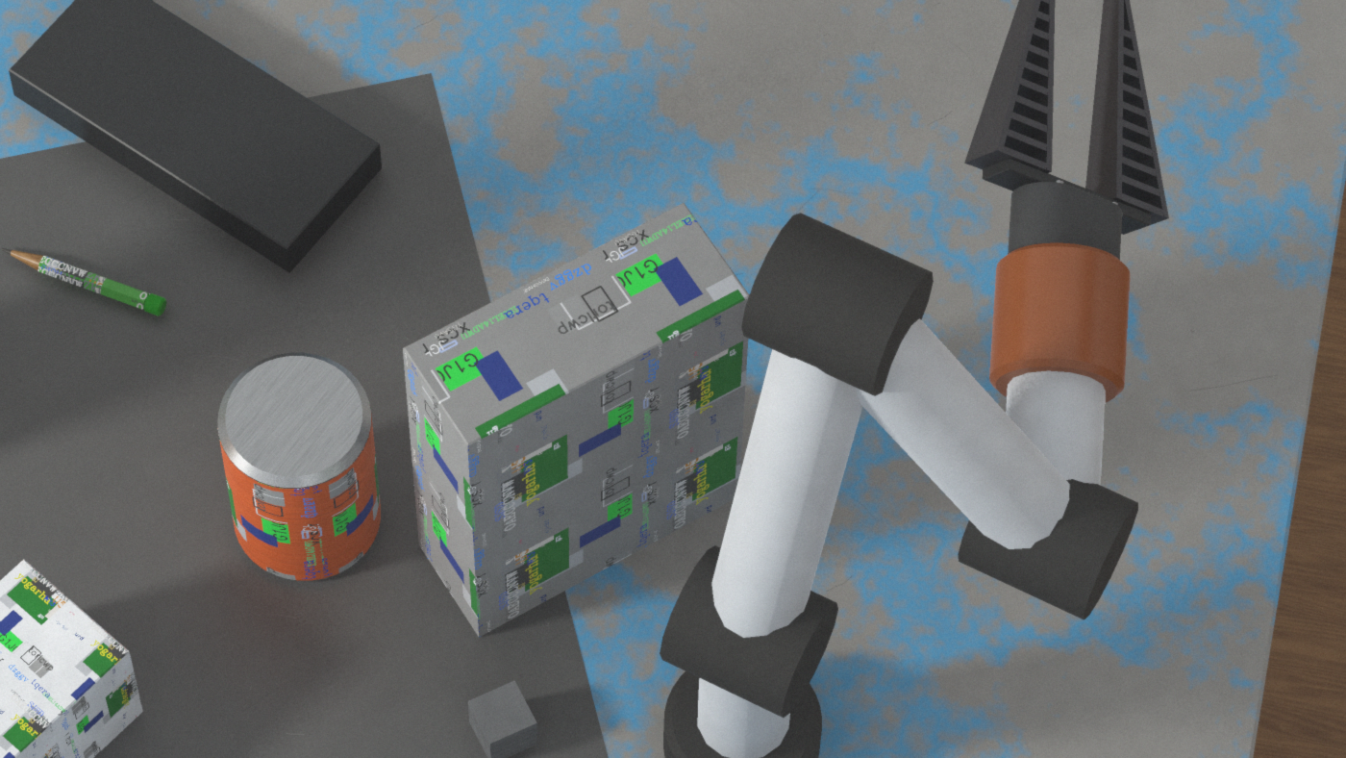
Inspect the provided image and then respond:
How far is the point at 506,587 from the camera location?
2116mm

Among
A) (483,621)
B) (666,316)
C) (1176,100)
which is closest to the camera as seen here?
(666,316)

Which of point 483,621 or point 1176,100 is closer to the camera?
point 483,621

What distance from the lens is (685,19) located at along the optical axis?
232.4cm

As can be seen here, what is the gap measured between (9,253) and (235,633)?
0.249 metres

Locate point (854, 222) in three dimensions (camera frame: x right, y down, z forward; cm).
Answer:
(9.5, -8.2, 226.5)

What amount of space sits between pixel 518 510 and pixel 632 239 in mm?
142

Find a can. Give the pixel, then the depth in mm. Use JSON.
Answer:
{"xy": [300, 466], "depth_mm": 2068}

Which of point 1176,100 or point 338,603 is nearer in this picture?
point 338,603

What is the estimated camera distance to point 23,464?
2190 millimetres

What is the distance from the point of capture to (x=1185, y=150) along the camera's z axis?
7.511 ft

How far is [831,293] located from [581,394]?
195mm

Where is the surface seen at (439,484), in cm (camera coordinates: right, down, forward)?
(-11.1, 5.0, 205.9)

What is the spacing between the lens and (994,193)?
2.275 metres

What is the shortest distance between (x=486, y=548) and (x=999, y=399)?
0.998ft

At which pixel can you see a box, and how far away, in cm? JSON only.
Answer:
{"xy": [578, 417], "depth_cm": 200.8}

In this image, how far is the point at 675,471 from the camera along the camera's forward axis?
2.118m

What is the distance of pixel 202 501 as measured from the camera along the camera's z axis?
2.181m

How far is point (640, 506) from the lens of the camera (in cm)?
212.8
